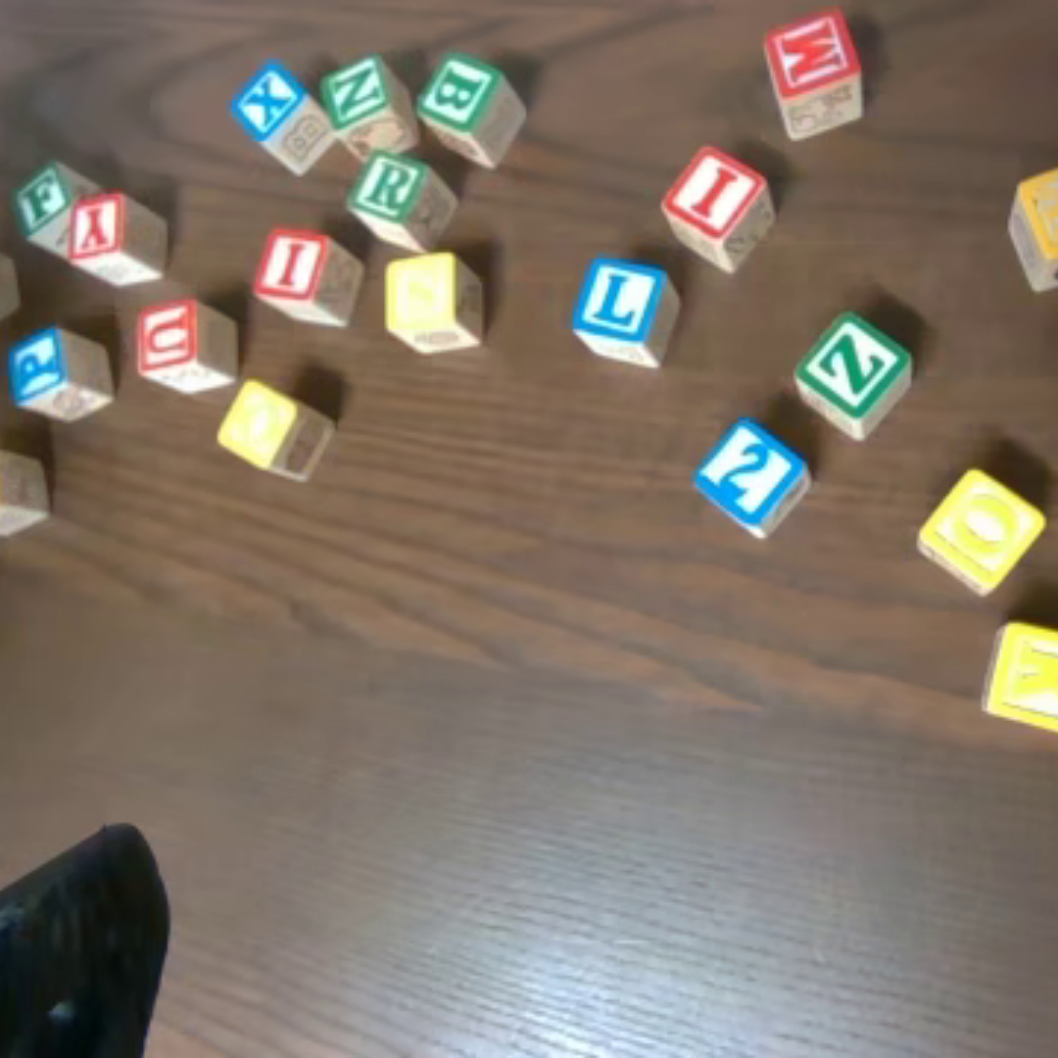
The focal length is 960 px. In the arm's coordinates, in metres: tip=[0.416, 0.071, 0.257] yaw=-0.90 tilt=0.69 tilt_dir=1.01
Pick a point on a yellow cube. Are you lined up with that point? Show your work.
Yellow cube: at (983, 527)
Spot straight below the gripper: (807, 769)
Error right in the picture ≈ 0.063 m
Error up in the picture ≈ 0.079 m
Picture right, in the arm's axes = (cos(yaw), sin(yaw)) = (cos(-0.90), sin(-0.90)) = (0.622, -0.783)
Picture up, in the arm's axes = (-sin(yaw), cos(yaw)) = (0.783, 0.622)
Move = error right * picture right + error up * picture up = 0.063 * (0.622, -0.783) + 0.079 * (0.783, 0.622) = (0.101, 0.000) m
Target = tip + move = (0.416, 0.071) + (0.101, 0.000) = (0.517, 0.071) m
Length of the move = sqrt(0.101^2 + 0.000^2) = 0.101 m
Lined up (within 0.02 m)? 0.101 >= 0.02, so no
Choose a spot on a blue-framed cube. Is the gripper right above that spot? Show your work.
Blue-framed cube: at (753, 474)
Spot straight below the gripper: (807, 769)
Error right in the picture ≈ -0.012 m
Error up in the picture ≈ 0.101 m
Picture right, in the arm's axes = (cos(yaw), sin(yaw)) = (cos(-0.90), sin(-0.90)) = (0.622, -0.783)
Picture up, in the arm's axes = (-sin(yaw), cos(yaw)) = (0.783, 0.622)
Move = error right * picture right + error up * picture up = -0.012 * (0.622, -0.783) + 0.101 * (0.783, 0.622) = (0.072, 0.072) m
Target = tip + move = (0.416, 0.071) + (0.072, 0.072) = (0.488, 0.143) m
Length of the move = sqrt(0.072^2 + 0.072^2) = 0.102 m
Lined up (within 0.02 m)? 0.102 >= 0.02, so no
